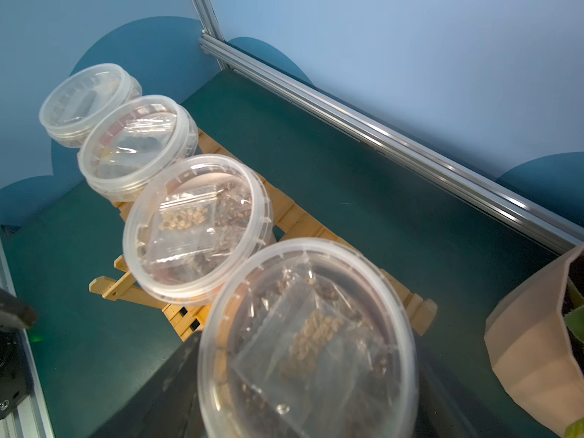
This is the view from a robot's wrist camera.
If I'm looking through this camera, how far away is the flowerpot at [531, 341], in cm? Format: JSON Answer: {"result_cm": 24.7}
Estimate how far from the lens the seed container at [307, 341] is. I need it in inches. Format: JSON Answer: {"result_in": 3.4}
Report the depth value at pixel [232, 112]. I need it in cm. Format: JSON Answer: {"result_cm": 66.2}
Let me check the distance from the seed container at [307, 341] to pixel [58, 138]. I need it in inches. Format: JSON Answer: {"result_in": 8.2}
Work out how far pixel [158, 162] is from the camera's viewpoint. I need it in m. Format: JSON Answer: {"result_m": 0.131}
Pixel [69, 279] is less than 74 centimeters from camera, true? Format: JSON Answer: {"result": true}
